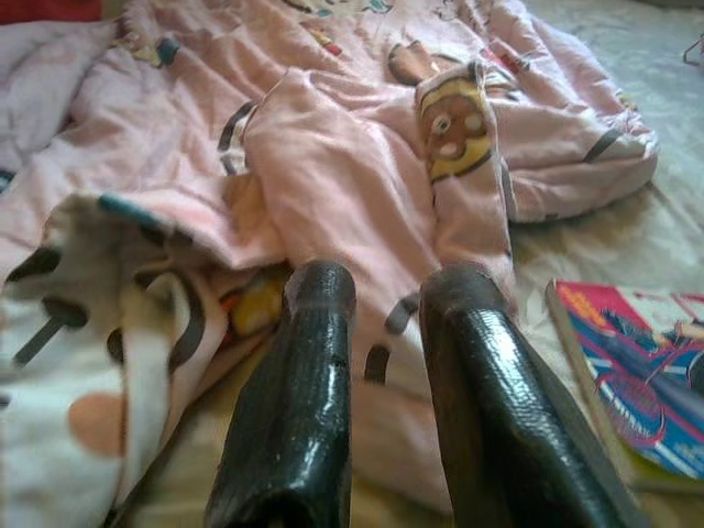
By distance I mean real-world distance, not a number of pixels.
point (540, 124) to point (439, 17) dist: 493 millimeters
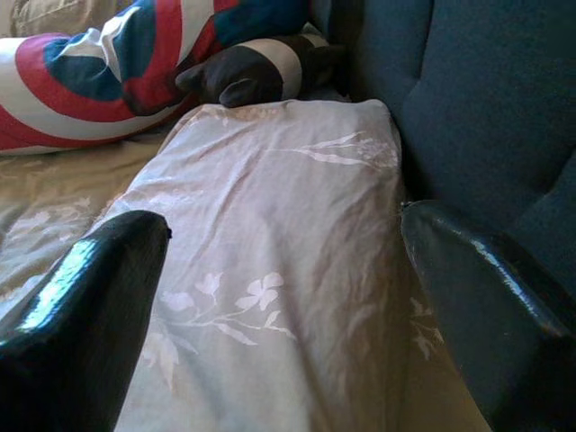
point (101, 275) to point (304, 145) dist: 422 millimeters
